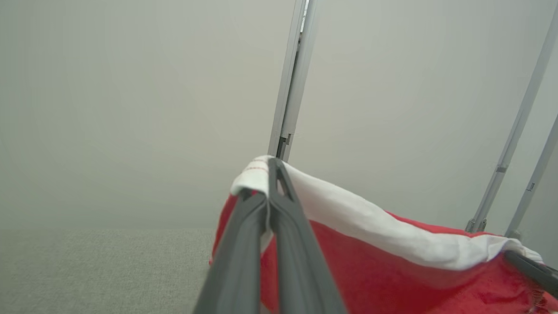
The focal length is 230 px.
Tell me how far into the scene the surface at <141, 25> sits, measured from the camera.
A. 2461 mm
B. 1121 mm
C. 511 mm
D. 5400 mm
C. 511 mm
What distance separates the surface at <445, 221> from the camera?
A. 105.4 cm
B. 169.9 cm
A. 105.4 cm
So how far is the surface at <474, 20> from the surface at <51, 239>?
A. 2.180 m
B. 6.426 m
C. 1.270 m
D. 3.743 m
C. 1.270 m
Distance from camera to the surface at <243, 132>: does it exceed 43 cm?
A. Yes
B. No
A. Yes
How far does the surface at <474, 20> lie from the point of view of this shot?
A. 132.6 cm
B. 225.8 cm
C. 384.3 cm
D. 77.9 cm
D. 77.9 cm
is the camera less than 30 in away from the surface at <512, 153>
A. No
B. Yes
A. No
